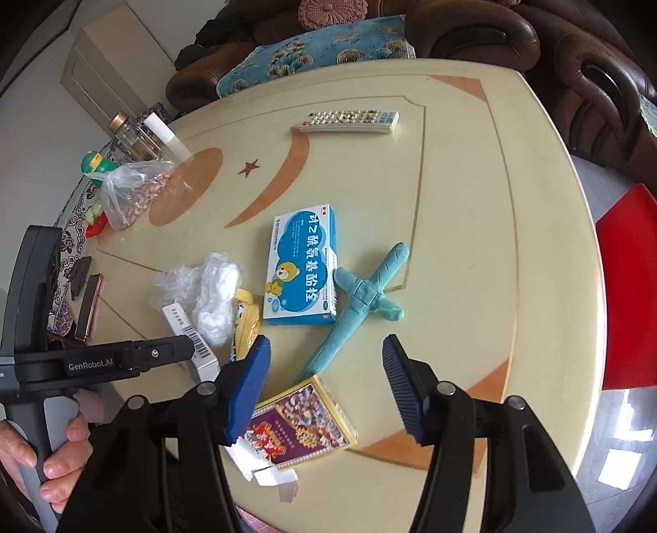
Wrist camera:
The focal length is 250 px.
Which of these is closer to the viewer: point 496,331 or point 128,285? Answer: point 496,331
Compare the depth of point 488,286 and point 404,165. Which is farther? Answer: point 404,165
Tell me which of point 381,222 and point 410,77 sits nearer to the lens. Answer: point 381,222
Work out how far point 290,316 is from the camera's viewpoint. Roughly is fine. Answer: 201 mm
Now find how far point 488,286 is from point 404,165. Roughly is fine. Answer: 160 mm
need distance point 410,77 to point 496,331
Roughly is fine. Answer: 440 mm
